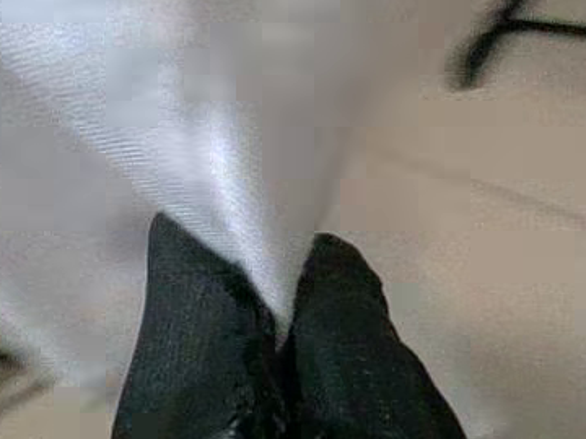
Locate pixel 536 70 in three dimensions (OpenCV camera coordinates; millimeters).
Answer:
(320, -198, 908)

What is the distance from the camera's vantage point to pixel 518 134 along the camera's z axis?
0.869 meters

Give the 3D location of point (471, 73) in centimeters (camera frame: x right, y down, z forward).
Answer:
(24.3, -20.2, 93.6)

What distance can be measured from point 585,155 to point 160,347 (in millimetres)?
862

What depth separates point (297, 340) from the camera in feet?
0.215

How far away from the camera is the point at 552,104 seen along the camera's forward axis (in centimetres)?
87.7

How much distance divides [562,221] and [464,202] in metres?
0.110

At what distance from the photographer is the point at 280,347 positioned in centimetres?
6.6

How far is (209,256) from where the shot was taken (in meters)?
0.067

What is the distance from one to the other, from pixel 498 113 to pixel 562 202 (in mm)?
146

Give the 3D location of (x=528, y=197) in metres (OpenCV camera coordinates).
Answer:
(0.281, -0.027, 0.831)

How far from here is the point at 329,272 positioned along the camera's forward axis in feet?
0.229

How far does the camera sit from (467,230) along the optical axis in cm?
82.8

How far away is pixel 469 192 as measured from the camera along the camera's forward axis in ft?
2.781

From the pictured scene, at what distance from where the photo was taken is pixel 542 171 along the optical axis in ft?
2.758
